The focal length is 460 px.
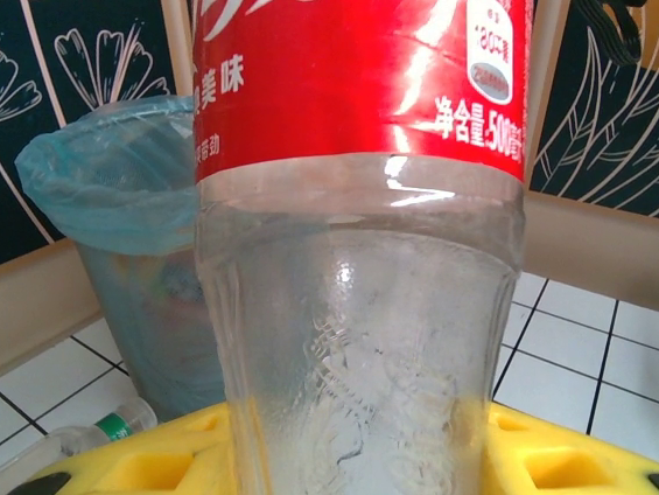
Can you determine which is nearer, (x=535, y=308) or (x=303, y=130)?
(x=303, y=130)

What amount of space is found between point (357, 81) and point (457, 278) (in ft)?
0.102

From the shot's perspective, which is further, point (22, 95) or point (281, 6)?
point (22, 95)

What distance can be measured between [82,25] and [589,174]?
0.720 meters

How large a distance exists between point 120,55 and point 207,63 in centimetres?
63.4

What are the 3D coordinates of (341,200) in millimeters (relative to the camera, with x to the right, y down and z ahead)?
(2, -6, 62)

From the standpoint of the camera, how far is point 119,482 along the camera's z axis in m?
0.071

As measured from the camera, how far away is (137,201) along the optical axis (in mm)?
301

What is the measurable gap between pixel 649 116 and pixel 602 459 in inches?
27.80

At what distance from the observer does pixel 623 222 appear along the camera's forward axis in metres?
0.685

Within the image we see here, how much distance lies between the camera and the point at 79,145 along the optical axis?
432mm

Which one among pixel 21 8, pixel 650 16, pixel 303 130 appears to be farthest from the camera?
pixel 650 16

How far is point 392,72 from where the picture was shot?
0.207 feet

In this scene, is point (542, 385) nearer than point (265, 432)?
No

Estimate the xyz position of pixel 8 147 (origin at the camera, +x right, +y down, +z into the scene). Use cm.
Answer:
(-36.6, -11.4, 53.3)

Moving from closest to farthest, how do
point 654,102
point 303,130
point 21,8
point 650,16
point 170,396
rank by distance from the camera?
point 303,130
point 170,396
point 21,8
point 650,16
point 654,102

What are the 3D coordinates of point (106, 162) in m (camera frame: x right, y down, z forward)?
(-0.223, -0.084, 0.467)

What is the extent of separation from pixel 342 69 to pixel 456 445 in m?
0.056

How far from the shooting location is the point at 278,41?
0.214ft

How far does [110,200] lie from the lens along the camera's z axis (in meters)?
0.305

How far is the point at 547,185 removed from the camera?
0.728 meters

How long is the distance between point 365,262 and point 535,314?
2.141 ft

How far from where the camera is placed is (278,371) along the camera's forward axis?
6.6cm
